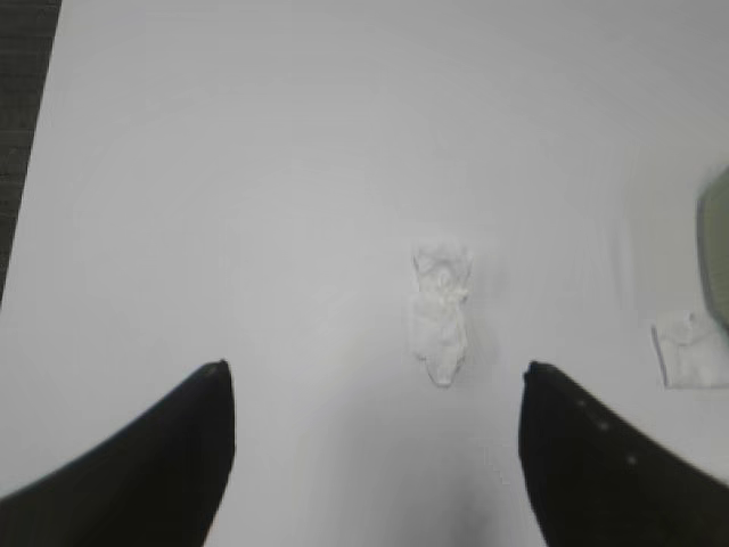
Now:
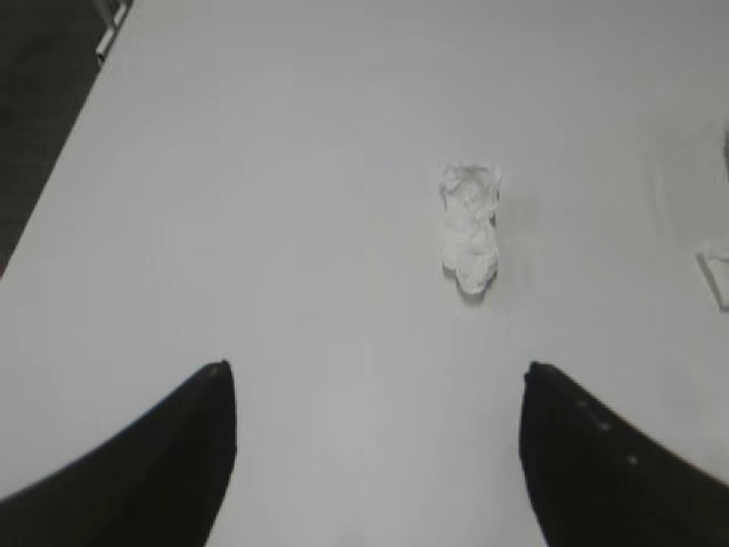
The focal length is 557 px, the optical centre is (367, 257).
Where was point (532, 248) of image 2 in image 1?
[500, 326]
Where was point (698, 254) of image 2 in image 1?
[654, 330]
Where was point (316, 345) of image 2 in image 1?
[300, 436]
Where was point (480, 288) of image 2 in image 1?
[448, 382]
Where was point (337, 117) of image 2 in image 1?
[306, 166]
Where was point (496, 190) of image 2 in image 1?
[467, 272]
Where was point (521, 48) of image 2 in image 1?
[503, 63]
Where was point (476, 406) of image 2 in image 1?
[442, 491]
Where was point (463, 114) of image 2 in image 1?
[437, 159]
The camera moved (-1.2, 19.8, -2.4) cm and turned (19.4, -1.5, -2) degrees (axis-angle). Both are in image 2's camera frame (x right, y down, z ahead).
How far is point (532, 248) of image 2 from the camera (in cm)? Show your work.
Match in image 1: (500, 326)
Lens distortion: small
Corrected for the turn = (500, 326) rotated by (-19.4, 1.5, 2) degrees = (525, 541)
Shift in y = 541 − 248 = 293 px
Pixels from centre = 541 − 257 = 284 px
Depth = (focal length × move down − pixels from centre × move ahead) / shift = (557 × 19.8 − 284 × (-2.4)) / 293 = (11028.6 − (-681.6)) / 293 = 11710.2 / 293 = 40.0 cm
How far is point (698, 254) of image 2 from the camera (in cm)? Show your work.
Match in image 1: (654, 330)
Lens distortion: small
Corrected for the turn = (654, 330) rotated by (-19.4, 1.5, 2) degrees = (701, 554)
Shift in y = 554 − 254 = 300 px
Pixels from centre = 554 − 257 = 297 px
Depth = (focal length × move down − pixels from centre × move ahead) / shift = (557 × 19.8 − 297 × (-2.4)) / 300 = (11028.6 − (-712.8)) / 300 = 11741.4 / 300 = 39.1 cm
